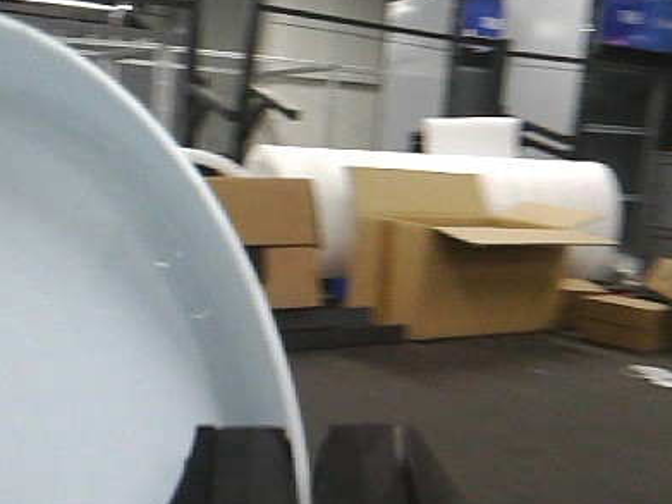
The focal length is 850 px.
For my depth test, please say which of pixel column 124, row 267 and pixel column 614, row 413 is the farther object.
Pixel column 614, row 413.
Give an estimate of the distance between pixel column 124, row 267 and pixel column 35, row 248.
24 mm.
Where along the depth axis is pixel column 220, row 343, counting from the camera?
147 mm.
Say which is more distant from the camera: pixel column 559, row 382 or pixel column 83, row 69.
Pixel column 559, row 382.
What's the camera's distance to pixel column 145, row 362?
160 mm.
Quick one: depth of pixel column 35, row 248?
173 mm.
In the actual world, pixel column 559, row 382 is how far from pixel column 220, row 343?
1493 mm.
